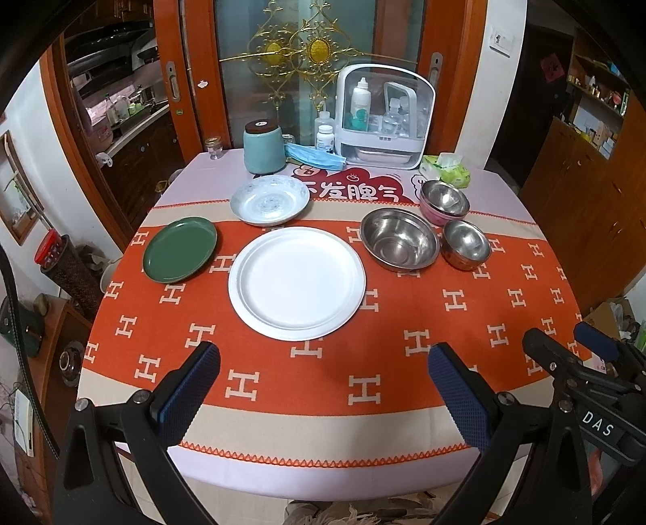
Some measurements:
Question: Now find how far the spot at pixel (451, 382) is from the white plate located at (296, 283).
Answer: 34.7cm

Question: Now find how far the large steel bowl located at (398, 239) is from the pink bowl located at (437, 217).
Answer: 10.5cm

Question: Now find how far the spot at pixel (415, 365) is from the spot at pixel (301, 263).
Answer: 25.9cm

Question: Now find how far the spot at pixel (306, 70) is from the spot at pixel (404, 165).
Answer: 41.8cm

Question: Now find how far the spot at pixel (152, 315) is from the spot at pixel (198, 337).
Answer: 11.4cm

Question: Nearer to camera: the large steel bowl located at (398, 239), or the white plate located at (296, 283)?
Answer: the white plate

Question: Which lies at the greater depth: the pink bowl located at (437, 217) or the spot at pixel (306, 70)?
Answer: the spot at pixel (306, 70)

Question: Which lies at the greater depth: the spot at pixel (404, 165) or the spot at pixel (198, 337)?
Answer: the spot at pixel (404, 165)

